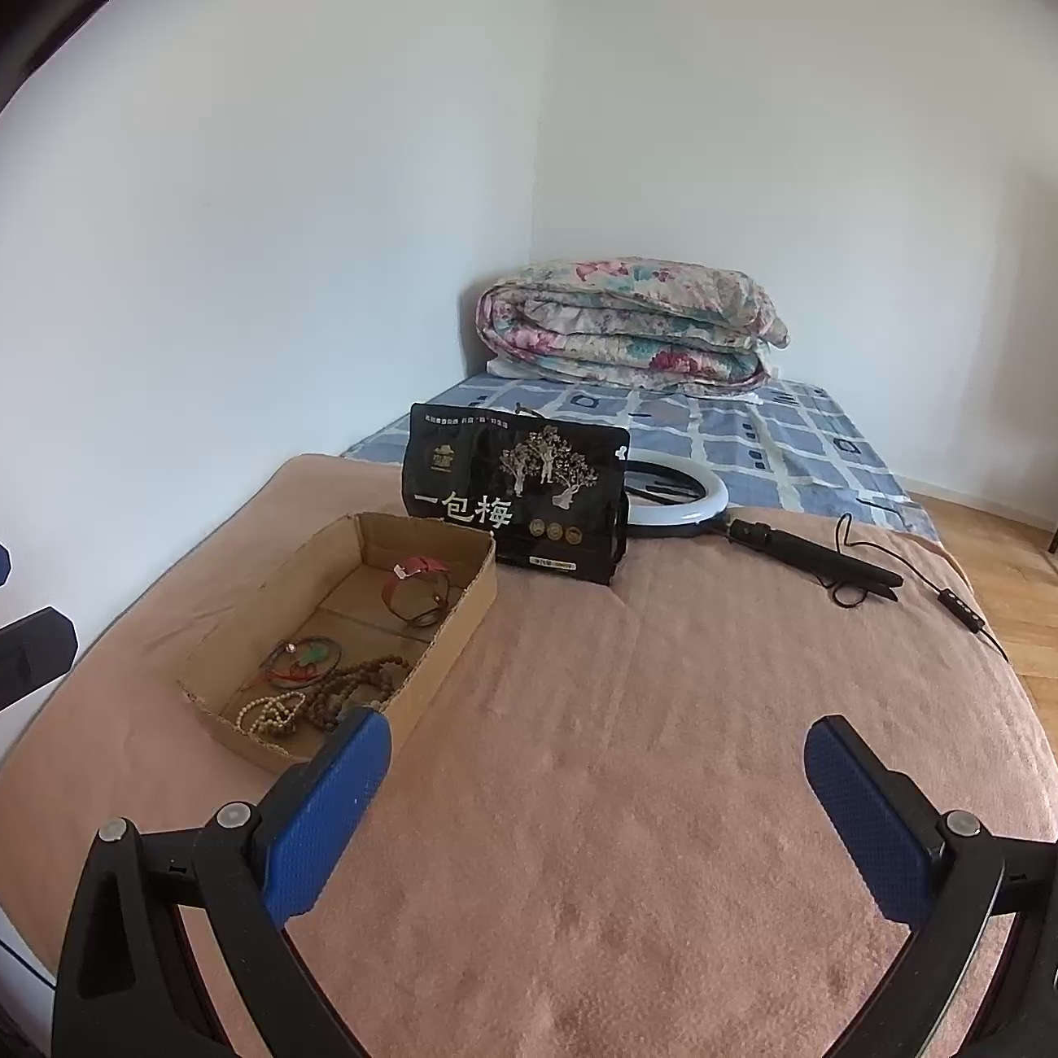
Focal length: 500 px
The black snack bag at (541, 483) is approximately 145 millimeters in width.
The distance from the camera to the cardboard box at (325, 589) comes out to 429 millimeters.
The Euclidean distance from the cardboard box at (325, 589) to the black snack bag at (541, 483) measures 233 millimeters.
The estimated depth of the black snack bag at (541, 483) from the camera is 469 millimeters.
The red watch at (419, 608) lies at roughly 431 millimeters from the camera.
